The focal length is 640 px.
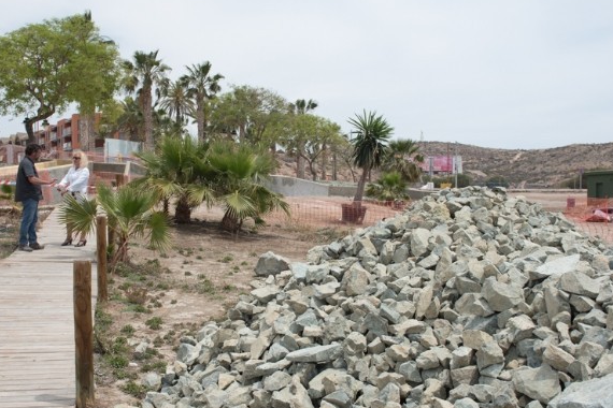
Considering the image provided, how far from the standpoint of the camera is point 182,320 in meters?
8.14

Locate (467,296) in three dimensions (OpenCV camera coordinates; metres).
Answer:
(1.29, 0.75, 5.20)

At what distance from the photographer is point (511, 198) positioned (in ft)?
33.1

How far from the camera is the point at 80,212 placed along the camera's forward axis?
10014mm

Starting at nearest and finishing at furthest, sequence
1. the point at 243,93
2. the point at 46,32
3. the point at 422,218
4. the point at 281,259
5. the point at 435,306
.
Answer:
the point at 435,306 < the point at 422,218 < the point at 281,259 < the point at 46,32 < the point at 243,93

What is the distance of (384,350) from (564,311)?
4.43 feet

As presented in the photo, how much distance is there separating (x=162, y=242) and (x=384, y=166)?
28197 mm

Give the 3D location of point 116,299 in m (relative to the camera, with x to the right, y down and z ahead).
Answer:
(-2.60, 1.30, 8.68)

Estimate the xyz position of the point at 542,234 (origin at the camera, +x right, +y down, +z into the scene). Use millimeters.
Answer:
(2787, 364, 7731)

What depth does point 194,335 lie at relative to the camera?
7359mm

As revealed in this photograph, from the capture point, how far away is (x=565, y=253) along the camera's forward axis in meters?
6.59

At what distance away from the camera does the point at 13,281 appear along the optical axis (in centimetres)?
872

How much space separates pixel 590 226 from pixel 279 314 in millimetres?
20429

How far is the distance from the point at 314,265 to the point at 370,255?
0.73m

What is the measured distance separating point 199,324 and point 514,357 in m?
4.39

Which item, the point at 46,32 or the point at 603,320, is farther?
the point at 46,32

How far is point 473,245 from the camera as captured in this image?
22.8ft

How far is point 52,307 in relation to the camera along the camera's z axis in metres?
7.67

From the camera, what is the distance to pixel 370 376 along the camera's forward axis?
483 centimetres

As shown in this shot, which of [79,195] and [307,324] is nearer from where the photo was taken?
[307,324]

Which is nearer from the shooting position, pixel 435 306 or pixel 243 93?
pixel 435 306

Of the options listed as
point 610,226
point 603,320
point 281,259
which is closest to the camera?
point 603,320

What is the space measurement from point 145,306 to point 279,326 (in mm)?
3249
